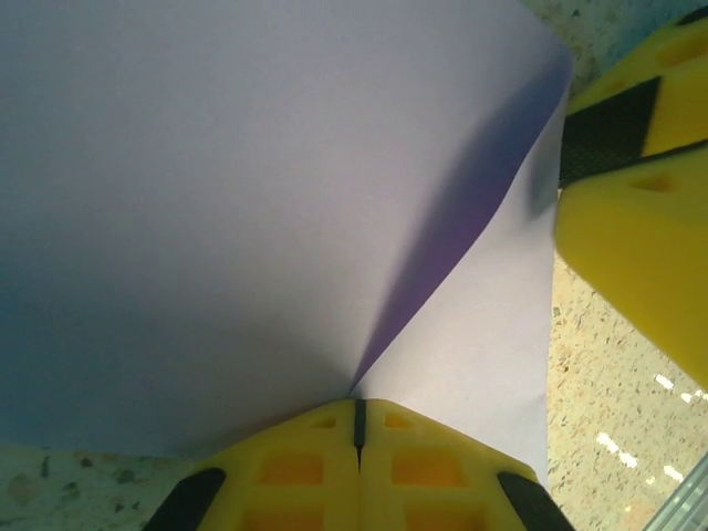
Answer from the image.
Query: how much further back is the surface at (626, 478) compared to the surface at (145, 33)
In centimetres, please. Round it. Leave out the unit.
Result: 14
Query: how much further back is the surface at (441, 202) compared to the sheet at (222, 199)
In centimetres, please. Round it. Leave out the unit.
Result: 2
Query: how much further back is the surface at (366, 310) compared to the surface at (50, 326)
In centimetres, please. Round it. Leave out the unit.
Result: 3
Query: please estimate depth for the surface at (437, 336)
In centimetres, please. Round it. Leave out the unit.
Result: 10
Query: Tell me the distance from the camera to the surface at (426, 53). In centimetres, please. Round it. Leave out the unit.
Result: 8
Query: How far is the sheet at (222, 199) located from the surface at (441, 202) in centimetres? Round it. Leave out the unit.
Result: 4
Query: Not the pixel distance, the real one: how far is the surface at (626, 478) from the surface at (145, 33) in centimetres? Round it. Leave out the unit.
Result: 25
